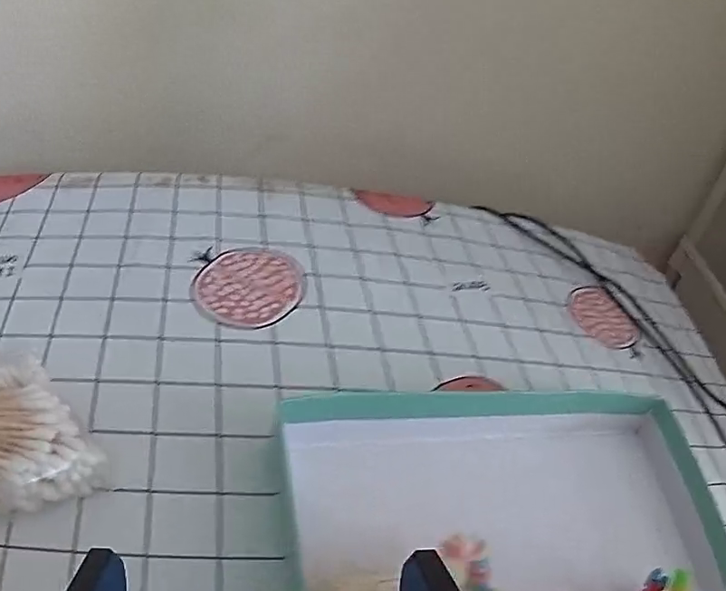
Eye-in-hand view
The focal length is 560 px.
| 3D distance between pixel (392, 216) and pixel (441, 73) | 13.4 centimeters. |
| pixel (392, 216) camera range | 40.7 centimeters. |
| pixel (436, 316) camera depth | 33.4 centimeters. |
